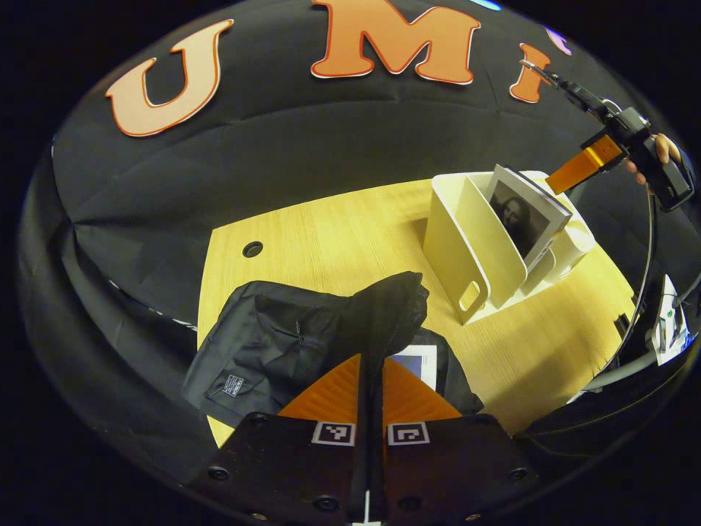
From the camera, how far is pixel <218, 375>? (Unit: cm)

28.8 cm.

What's the camera depth reading for the white bookshelf at <463, 251>? (Unit: cm)

32.7 cm.

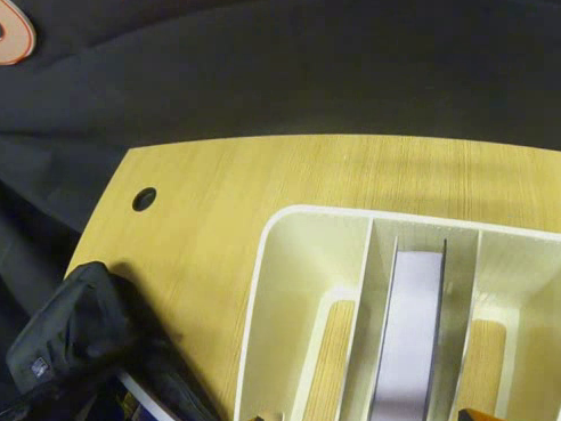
From the camera, how far is pixel <65, 309>? (Unit: cm)

48.0 cm.

What's the camera depth reading for the bookshelf at <298, 298>? (Unit: cm)

35.1 cm.

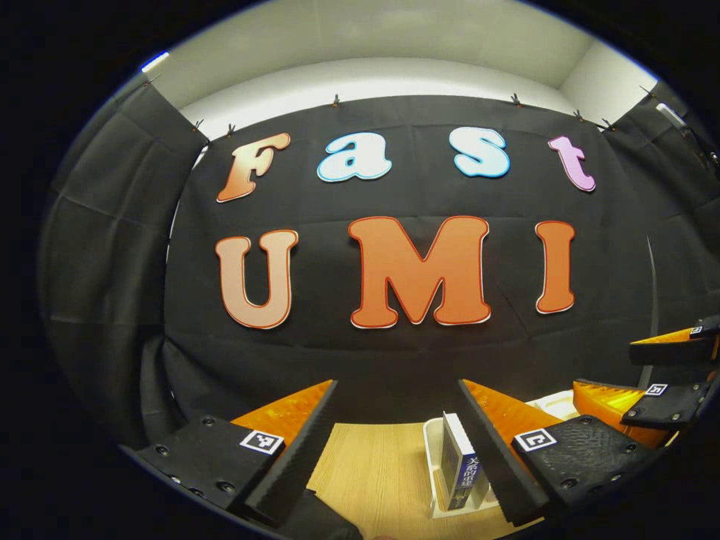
From the camera, how far is pixel <537, 121>? (Unit: cm)

55.5 cm.

What's the camera depth reading for pixel <373, 298>? (Unit: cm)

58.8 cm.

